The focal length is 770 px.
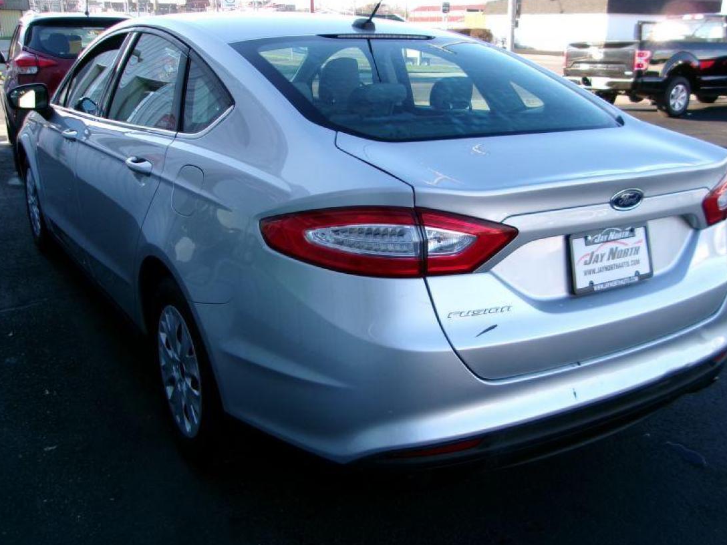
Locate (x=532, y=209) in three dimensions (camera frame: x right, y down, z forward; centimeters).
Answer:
(49, -18, 220)

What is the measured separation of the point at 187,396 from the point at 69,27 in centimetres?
814

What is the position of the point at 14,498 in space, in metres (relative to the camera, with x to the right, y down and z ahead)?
(-1.33, 0.86, 2.94)

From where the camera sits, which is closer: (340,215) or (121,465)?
(340,215)

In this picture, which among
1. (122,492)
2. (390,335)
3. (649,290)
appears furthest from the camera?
(122,492)

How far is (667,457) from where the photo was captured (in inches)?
127

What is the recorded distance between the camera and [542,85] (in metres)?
3.39

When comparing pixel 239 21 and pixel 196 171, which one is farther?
pixel 239 21

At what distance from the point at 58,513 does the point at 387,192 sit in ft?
5.84

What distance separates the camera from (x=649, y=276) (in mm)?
2534

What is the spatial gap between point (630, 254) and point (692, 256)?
37cm

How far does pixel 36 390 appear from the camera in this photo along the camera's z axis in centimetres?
380

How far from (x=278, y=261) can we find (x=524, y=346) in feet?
2.52

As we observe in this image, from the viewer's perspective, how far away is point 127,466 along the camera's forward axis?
3162mm

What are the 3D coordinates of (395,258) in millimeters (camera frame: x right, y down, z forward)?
(88, -40, 2126)

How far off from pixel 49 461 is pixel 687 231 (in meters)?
2.65

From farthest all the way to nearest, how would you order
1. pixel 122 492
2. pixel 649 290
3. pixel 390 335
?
pixel 122 492
pixel 649 290
pixel 390 335

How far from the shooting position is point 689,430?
3.43m

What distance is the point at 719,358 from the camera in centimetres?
281

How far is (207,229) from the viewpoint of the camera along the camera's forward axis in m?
2.67

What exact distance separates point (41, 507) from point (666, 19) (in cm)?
1700

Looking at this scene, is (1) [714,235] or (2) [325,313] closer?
(2) [325,313]

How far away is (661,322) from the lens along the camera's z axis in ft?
8.35
